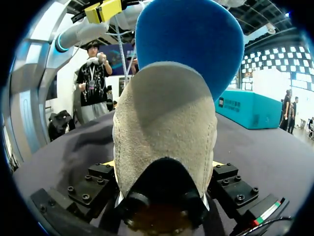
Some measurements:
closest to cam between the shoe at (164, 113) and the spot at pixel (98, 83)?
The shoe at (164, 113).
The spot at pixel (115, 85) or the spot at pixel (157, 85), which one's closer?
The spot at pixel (157, 85).
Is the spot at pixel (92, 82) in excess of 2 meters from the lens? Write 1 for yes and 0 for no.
0
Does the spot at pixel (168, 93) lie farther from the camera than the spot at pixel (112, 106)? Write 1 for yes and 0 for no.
0
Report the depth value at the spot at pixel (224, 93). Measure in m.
~0.477 meters.
